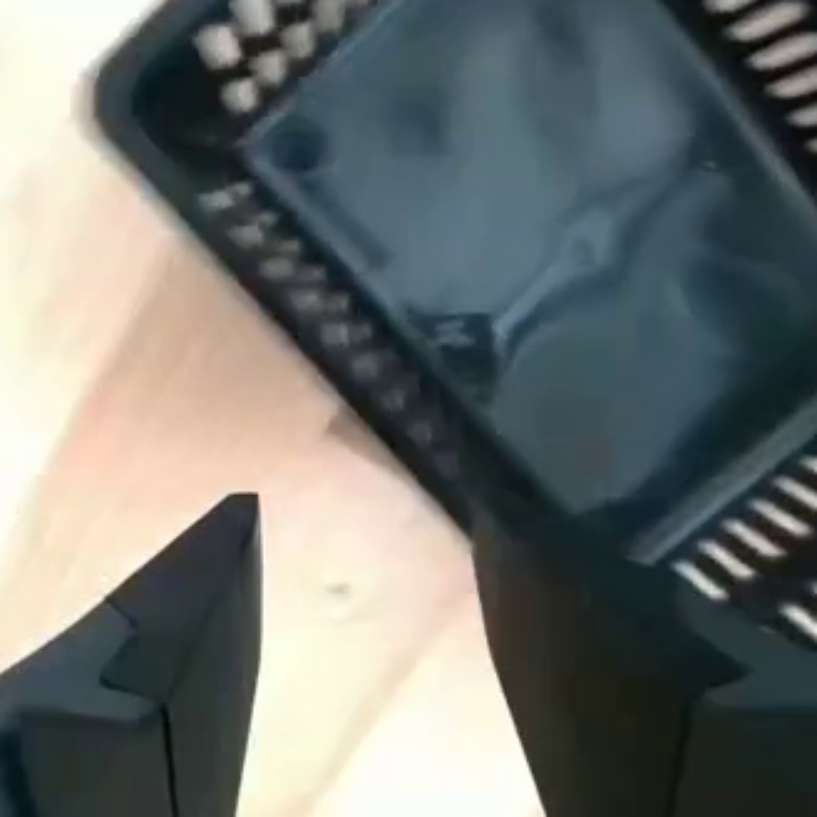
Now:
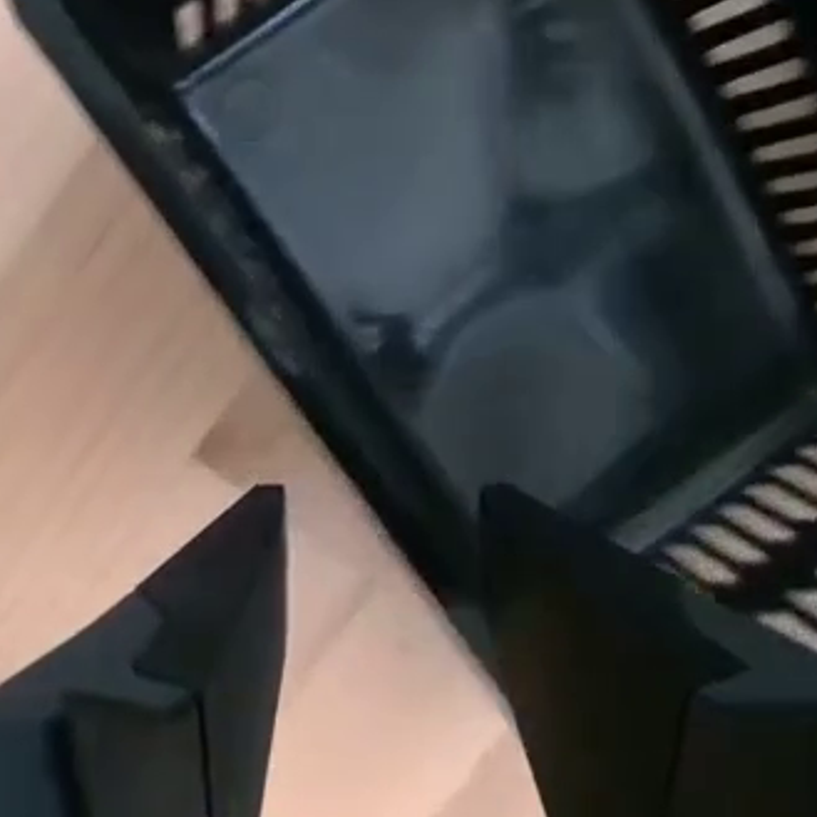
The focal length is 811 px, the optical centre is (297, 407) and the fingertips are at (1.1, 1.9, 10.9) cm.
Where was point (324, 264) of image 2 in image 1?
[402, 273]
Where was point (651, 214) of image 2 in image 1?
[704, 188]
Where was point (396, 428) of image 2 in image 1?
[470, 419]
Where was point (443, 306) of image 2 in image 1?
[520, 296]
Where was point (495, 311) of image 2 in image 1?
[565, 297]
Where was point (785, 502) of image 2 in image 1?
out of view
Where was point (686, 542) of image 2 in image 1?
[764, 497]
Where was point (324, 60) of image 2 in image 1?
[372, 97]
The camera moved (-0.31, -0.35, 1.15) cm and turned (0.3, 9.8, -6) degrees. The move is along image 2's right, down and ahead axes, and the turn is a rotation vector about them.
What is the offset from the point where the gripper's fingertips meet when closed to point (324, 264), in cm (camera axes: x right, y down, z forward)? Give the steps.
Match in image 1: (402, 273)
Lens distortion: too large to triangulate
Estimated depth ≈ 14.5 cm
Right of the camera = (x - centre x) · depth / focal length = (324 - 297) · 14.5 / 811 = 0.5 cm
Down from the camera = (y - centre y) · depth / focal length = (264 - 407) · 14.5 / 811 = -2.6 cm
Offset = (right, down, depth) - fingertips = (0.5, -2.6, 14.5) - (1.1, 1.9, 10.9) = (-0.6, -4.5, 3.6) cm
Between the fingers? no
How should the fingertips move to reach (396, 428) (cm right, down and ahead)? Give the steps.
Match in image 1: (470, 419)
Lens distortion: too large to triangulate
Estimated depth ≈ 15.3 cm
Right of the camera = (x - centre x) · depth / focal length = (396 - 297) · 15.3 / 811 = 1.9 cm
Down from the camera = (y - centre y) · depth / focal length = (428 - 407) · 15.3 / 811 = 0.4 cm
Offset = (right, down, depth) - fingertips = (1.9, 0.4, 15.3) - (1.1, 1.9, 10.9) = (0.8, -1.5, 4.4) cm
Between the fingers? no
